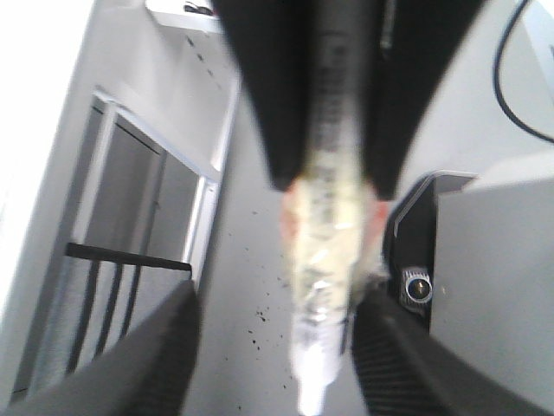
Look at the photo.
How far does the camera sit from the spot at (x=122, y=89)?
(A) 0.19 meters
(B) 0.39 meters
(B) 0.39 meters
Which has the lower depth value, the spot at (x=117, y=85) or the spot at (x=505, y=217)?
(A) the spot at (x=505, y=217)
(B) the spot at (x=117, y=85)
(B) the spot at (x=117, y=85)
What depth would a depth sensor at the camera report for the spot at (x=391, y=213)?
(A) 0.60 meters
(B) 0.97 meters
(B) 0.97 meters
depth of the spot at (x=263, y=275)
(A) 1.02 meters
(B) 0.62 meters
(A) 1.02 meters
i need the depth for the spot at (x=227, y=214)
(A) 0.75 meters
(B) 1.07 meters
(B) 1.07 meters
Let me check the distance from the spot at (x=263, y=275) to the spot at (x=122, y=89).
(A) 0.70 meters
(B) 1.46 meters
(A) 0.70 meters
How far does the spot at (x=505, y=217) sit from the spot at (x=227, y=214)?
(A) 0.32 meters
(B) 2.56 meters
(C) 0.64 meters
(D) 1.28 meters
(C) 0.64 meters
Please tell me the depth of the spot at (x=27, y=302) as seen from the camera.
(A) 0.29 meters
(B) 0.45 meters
(A) 0.29 meters
